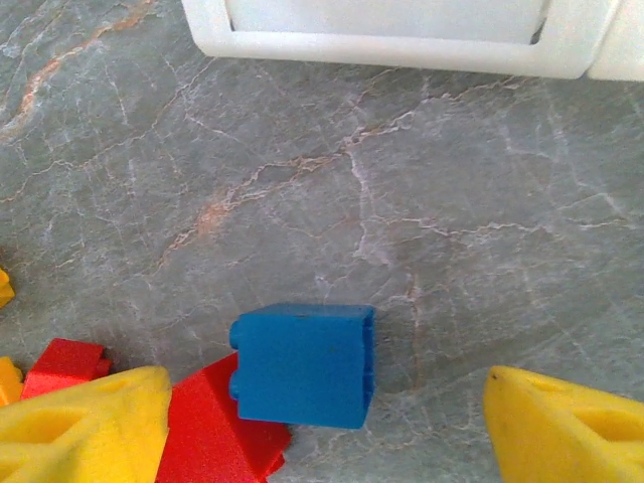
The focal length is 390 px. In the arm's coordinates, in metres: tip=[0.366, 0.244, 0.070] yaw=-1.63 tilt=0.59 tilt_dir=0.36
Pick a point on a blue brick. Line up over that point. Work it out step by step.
Blue brick: at (302, 364)
Spot straight below the gripper: (345, 366)
Offset right in the picture ≈ -0.013 m
Offset up in the picture ≈ 0.000 m
Picture right, in the arm's axes = (cos(yaw), sin(yaw)) = (cos(-1.63), sin(-1.63)) = (-0.059, -0.998)
Picture up, in the arm's axes = (-sin(yaw), cos(yaw)) = (0.998, -0.059)
Move = offset right × picture right + offset up × picture up = -0.013 × (-0.059, -0.998) + 0.000 × (0.998, -0.059) = (0.001, 0.013) m
Target = tip + move = (0.366, 0.244) + (0.001, 0.013) = (0.367, 0.257) m
Distance to move = √(0.001² + 0.013²) = 0.013 m
Lined up before moving (within 0.02 m)? 0.013 < 0.02, so yes
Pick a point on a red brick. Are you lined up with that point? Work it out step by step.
Red brick: at (216, 433)
Spot straight below the gripper: (345, 366)
Offset right in the picture ≈ -0.041 m
Offset up in the picture ≈ -0.022 m
Picture right, in the arm's axes = (cos(yaw), sin(yaw)) = (cos(-1.63), sin(-1.63)) = (-0.059, -0.998)
Picture up, in the arm's axes = (-sin(yaw), cos(yaw)) = (0.998, -0.059)
Move = offset right × picture right + offset up × picture up = -0.041 × (-0.059, -0.998) + (-0.022) × (0.998, -0.059) = (-0.020, 0.042) m
Target = tip + move = (0.366, 0.244) + (-0.020, 0.042) = (0.346, 0.286) m
Distance to move = √((-0.020)² + 0.042²) = 0.047 m
Lined up (within 0.02 m)? 0.047 ≥ 0.02, so no
